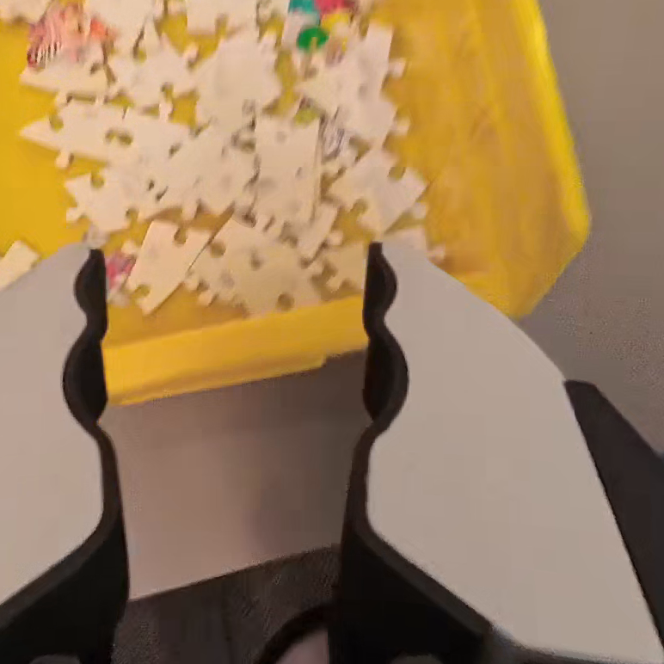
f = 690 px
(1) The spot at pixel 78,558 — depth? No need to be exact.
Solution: approx. 7 centimeters
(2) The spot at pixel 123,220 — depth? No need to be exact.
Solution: approx. 26 centimeters
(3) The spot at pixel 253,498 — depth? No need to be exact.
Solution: approx. 26 centimeters
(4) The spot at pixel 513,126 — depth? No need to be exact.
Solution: approx. 19 centimeters
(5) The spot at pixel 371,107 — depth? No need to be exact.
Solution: approx. 26 centimeters
